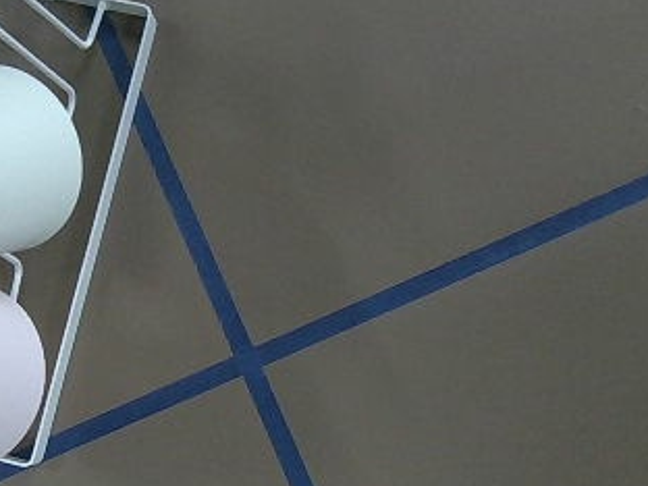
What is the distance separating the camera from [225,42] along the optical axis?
0.472 metres

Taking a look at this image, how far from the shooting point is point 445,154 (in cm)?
46.0

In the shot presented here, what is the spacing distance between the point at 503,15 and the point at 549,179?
8.0 cm

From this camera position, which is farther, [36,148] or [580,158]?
[580,158]

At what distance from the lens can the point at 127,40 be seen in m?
0.474

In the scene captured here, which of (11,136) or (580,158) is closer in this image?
(11,136)

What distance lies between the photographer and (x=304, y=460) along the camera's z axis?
43.8 cm

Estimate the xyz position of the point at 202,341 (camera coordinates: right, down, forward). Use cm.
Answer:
(-5.7, 4.6, 44.9)

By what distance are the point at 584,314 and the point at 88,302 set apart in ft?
0.744

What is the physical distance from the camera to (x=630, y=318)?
445 millimetres

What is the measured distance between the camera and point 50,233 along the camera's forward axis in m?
0.374

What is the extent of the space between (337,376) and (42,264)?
151mm

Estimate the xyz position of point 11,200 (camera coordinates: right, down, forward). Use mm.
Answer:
(-111, -16, 336)

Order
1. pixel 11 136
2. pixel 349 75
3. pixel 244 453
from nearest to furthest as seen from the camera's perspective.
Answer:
1. pixel 11 136
2. pixel 244 453
3. pixel 349 75

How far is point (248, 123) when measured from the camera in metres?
0.466

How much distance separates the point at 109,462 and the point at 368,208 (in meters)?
0.170

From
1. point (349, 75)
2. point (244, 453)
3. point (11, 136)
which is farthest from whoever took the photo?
point (349, 75)

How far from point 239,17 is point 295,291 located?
13.7cm

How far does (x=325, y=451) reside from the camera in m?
0.439

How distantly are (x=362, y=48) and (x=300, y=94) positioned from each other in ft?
0.118

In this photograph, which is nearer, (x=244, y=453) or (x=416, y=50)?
(x=244, y=453)

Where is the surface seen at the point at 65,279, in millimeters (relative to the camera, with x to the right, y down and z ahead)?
(-124, 17, 455)

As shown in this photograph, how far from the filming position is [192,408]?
0.443 m
